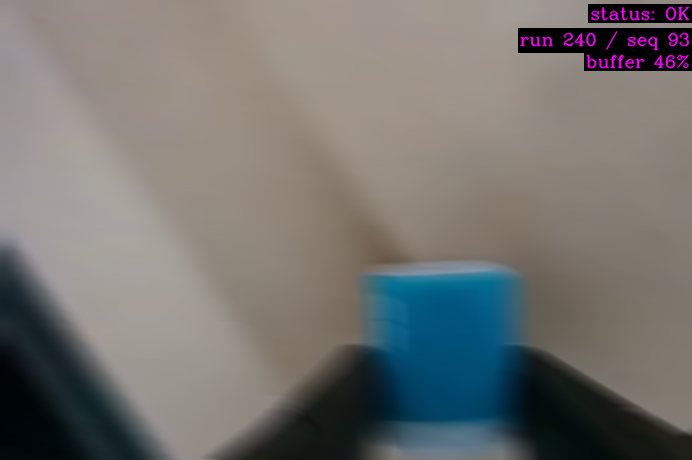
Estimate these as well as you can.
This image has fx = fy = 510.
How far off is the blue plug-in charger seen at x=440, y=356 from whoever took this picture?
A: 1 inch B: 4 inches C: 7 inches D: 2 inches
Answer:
B
